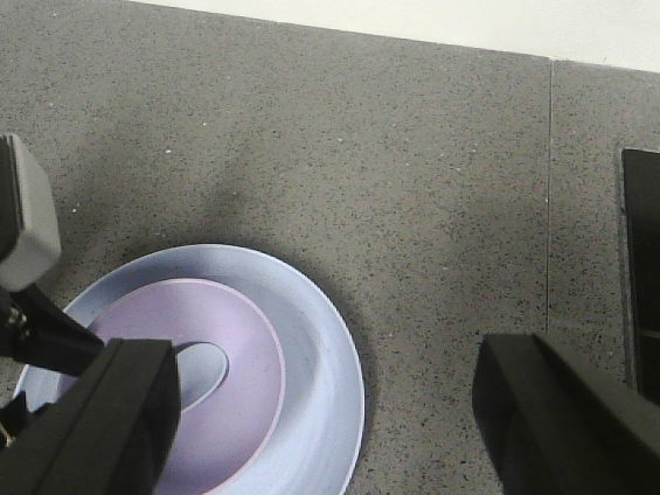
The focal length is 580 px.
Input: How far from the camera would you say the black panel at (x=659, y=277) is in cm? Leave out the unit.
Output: 44.4
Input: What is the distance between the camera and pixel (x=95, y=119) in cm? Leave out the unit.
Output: 52.8
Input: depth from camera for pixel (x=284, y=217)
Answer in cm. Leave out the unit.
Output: 47.4
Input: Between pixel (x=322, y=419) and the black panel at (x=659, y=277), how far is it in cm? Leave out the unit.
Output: 27.5
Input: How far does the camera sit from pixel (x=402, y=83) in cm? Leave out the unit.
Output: 55.0
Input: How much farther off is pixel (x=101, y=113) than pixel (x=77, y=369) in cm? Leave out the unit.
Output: 21.5
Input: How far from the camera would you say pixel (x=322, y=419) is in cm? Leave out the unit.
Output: 38.6
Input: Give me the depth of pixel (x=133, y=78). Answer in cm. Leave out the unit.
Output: 55.4
